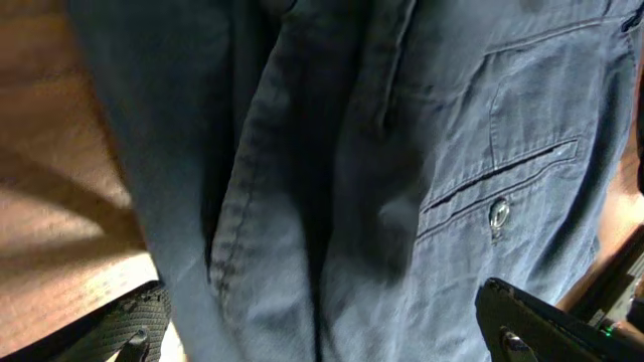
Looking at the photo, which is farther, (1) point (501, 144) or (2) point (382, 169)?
(1) point (501, 144)

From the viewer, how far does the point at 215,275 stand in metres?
0.111

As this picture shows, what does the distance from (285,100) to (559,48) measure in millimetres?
156

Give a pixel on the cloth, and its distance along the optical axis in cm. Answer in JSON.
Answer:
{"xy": [403, 151], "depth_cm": 11.3}

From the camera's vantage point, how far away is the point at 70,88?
0.295ft

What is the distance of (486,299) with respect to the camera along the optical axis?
0.093 meters

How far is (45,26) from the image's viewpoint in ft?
0.274

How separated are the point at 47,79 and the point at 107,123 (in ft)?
0.055

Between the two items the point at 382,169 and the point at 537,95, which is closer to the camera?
the point at 382,169

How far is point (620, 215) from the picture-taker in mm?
379

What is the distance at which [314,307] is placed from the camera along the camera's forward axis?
125mm

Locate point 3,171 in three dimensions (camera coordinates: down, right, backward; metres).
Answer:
(-0.003, -0.087, -0.087)

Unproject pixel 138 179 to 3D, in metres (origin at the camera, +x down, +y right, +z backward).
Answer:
(-0.001, -0.056, -0.098)

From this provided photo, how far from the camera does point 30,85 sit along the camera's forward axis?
8.6 cm

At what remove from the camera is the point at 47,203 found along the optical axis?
94 mm

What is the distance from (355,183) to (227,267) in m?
0.052

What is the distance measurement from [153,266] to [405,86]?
4.21 inches

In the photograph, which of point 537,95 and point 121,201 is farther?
point 537,95
